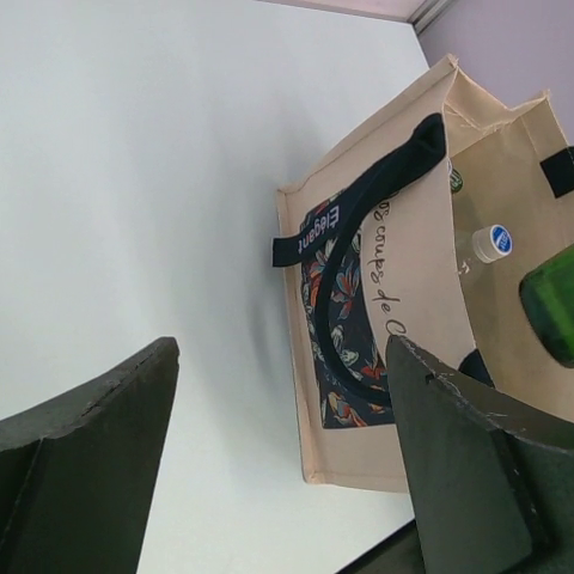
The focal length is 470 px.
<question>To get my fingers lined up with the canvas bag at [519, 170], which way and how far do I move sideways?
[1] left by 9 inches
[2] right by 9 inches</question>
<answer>2</answer>
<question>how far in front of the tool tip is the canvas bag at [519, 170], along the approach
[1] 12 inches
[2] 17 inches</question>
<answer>1</answer>
